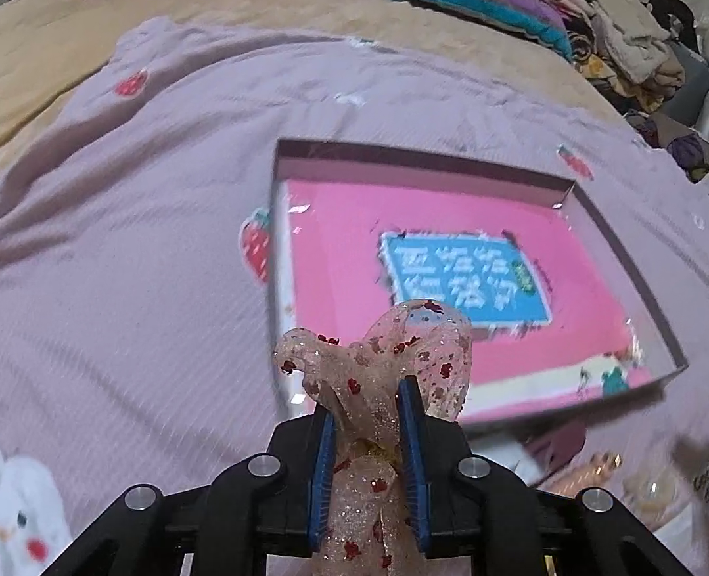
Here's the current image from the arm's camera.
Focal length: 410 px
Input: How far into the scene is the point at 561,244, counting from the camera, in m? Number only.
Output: 0.349
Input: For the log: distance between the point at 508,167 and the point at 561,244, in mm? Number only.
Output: 89
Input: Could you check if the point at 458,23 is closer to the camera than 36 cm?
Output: nope
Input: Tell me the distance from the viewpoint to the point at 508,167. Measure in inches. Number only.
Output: 13.7
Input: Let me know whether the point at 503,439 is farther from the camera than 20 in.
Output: nope
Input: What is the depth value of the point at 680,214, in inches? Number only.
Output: 18.8
